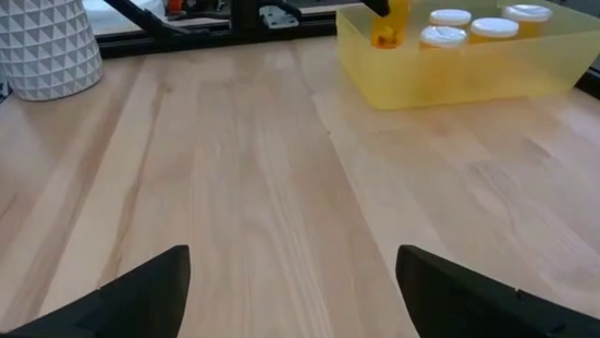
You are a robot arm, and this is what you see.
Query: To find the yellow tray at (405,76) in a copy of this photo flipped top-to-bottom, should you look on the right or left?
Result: right
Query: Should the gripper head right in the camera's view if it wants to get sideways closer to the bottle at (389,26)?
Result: yes
